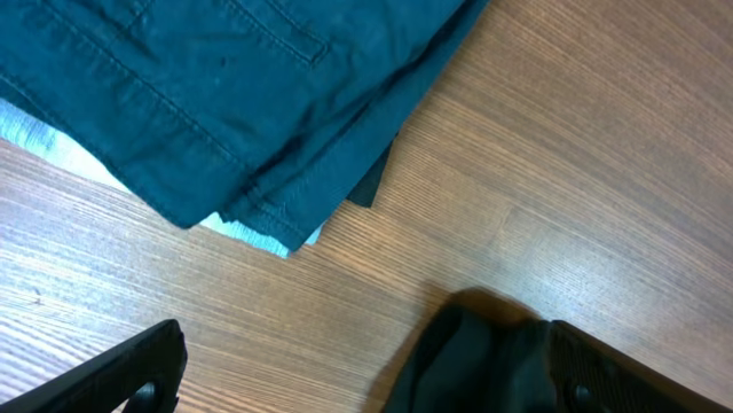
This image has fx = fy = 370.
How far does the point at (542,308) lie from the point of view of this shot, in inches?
Around 11.8 in.
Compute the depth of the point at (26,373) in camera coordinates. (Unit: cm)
Close to 24.3 cm.
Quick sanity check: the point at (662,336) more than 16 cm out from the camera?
Yep.
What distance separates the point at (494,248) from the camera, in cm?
About 28.2 cm from the camera.
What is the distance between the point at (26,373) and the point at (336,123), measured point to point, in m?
About 0.264 m apart.
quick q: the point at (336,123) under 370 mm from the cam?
Yep.
